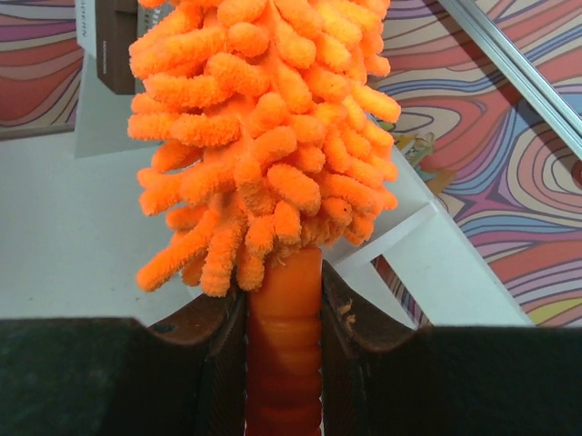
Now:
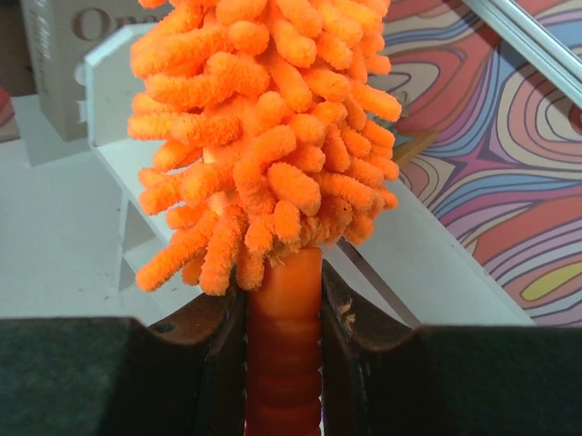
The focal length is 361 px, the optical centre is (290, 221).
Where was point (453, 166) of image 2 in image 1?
[463, 203]
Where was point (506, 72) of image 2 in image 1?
[521, 127]
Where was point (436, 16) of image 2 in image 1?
[464, 71]
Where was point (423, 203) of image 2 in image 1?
hidden
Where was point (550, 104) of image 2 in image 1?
[556, 160]
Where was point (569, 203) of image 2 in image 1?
[564, 246]
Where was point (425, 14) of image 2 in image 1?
[453, 67]
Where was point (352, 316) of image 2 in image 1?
on the gripper
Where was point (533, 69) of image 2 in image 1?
[545, 127]
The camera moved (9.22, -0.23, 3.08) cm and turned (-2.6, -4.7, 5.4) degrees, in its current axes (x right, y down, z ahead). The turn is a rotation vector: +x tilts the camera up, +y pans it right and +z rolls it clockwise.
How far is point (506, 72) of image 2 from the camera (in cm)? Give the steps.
In image 1: (521, 127)
Lens distortion: small
Corrected for the turn = (521, 127) rotated by (2.6, 4.7, -5.4) degrees = (557, 79)
Parallax in x = 557 - 506 = 51 px
Pixels from centre = 557 - 290 = 267 px
Depth = (focal length × move right - pixels from centre × move ahead) / parallax = (361 × 9.22 - 267 × 3.08) / 51 = (3328.42 - 822.36) / 51 = 2506.06 / 51 = 49.1 cm
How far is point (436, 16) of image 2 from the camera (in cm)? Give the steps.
In image 1: (464, 71)
Lens distortion: small
Corrected for the turn = (464, 71) rotated by (2.6, 4.7, -5.4) degrees = (489, 26)
Parallax in x = 489 - 436 = 53 px
Pixels from centre = 489 - 290 = 199 px
Depth = (focal length × move right - pixels from centre × move ahead) / parallax = (361 × 9.22 - 199 × 3.08) / 53 = (3328.42 - 612.92) / 53 = 2715.5 / 53 = 51.2 cm
